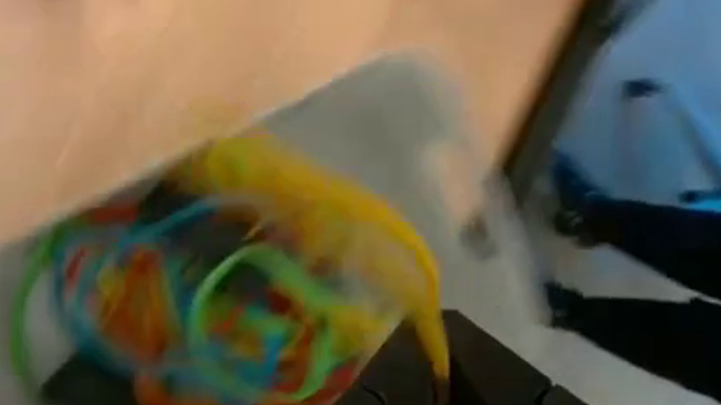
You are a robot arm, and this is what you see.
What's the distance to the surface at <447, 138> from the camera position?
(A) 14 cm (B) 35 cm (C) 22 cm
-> C
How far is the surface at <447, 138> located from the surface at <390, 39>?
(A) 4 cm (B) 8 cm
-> B
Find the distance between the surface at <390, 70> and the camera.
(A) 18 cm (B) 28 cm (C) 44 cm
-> B
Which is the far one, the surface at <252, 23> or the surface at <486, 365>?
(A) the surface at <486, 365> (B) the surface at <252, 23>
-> B
